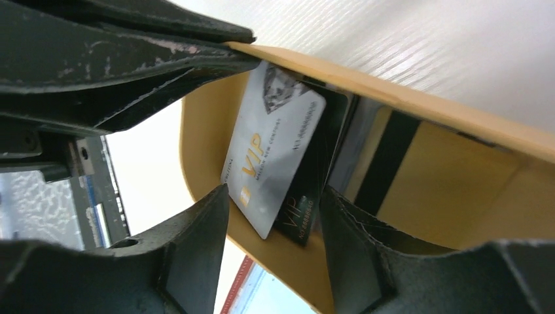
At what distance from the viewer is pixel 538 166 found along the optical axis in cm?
10.8

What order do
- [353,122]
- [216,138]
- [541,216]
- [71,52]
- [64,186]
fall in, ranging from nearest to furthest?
[71,52], [541,216], [353,122], [216,138], [64,186]

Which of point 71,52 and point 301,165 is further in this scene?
point 301,165

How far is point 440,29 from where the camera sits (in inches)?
5.15

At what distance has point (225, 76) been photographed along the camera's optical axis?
0.14 meters

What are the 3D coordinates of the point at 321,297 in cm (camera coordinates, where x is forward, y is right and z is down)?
(14.1, 2.3, 7.0)

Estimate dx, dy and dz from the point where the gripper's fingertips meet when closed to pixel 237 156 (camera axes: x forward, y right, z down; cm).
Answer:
(1.8, -2.1, -1.8)

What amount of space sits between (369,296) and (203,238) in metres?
0.05

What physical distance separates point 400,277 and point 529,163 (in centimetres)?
9.9

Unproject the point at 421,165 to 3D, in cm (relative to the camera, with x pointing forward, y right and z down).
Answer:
(13.2, 6.8, 0.3)

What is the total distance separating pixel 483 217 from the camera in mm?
120

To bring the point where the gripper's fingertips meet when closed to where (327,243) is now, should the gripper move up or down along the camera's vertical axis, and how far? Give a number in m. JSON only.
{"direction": "down", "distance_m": 0.020}

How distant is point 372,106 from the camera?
0.471 ft

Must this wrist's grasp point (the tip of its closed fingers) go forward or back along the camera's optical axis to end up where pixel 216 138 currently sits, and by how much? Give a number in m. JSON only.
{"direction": "forward", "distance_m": 0.035}

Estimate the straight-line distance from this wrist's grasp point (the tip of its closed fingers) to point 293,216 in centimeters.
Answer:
2.0

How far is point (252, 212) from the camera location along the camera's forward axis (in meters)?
0.17

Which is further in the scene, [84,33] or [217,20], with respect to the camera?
[217,20]

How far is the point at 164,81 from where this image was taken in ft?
0.38

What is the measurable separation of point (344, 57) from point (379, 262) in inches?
4.97

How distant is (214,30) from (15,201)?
26.17 inches

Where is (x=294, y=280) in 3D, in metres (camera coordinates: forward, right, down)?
(0.145, 0.009, 0.063)

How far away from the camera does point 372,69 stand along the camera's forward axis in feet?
0.49

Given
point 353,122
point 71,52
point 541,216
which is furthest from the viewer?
point 353,122

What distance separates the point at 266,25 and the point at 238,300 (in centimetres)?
19.3

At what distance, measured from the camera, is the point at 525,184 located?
11.1 cm

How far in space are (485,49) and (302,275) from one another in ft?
0.45

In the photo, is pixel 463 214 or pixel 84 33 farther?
pixel 463 214
